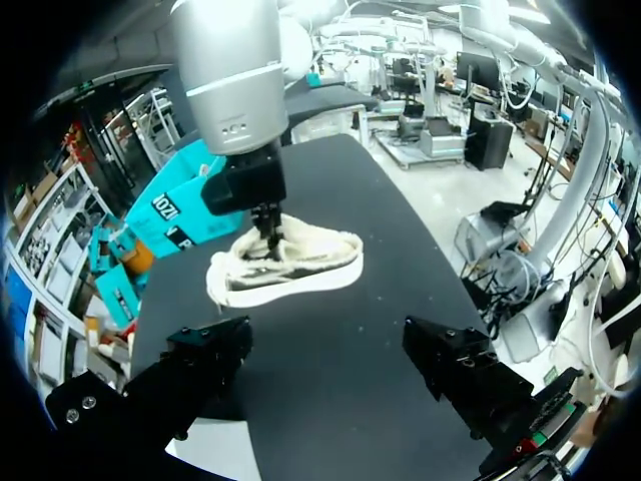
### Looking at this photo, what's the depth of pixel [304, 246]?
Around 1.1 feet.

### Of the two, pixel [447, 82] and pixel [398, 235], which is closest to the camera?
It looks like pixel [398, 235] is nearer.

### Could you figure out which of pixel [445, 195] and pixel [365, 65] is farther away?
Pixel [365, 65] is further away.

